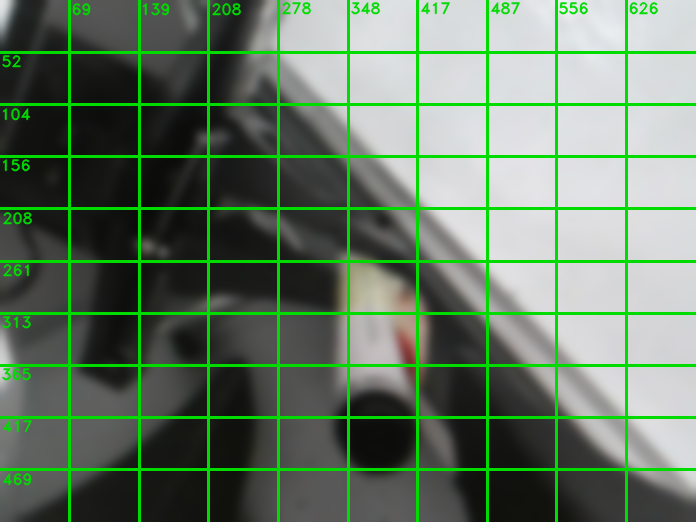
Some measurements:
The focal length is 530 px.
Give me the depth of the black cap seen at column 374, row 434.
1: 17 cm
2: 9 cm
2

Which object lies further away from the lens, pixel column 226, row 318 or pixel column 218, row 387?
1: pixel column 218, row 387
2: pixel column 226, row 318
2

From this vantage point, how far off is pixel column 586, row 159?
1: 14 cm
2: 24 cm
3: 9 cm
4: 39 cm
2

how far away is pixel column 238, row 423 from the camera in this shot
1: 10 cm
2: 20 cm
1

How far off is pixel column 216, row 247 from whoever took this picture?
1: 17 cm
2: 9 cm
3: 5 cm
1

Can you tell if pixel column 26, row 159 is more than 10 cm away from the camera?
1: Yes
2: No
1

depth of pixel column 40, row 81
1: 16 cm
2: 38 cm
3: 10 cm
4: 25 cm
1

